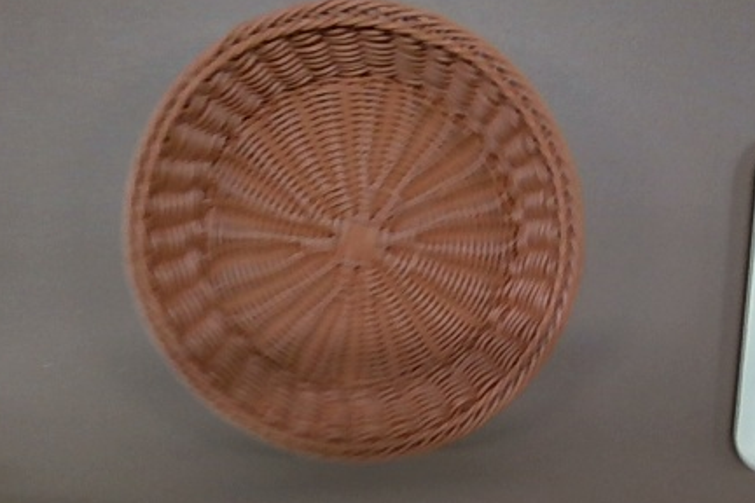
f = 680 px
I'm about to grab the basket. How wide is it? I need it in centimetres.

28.9 cm.

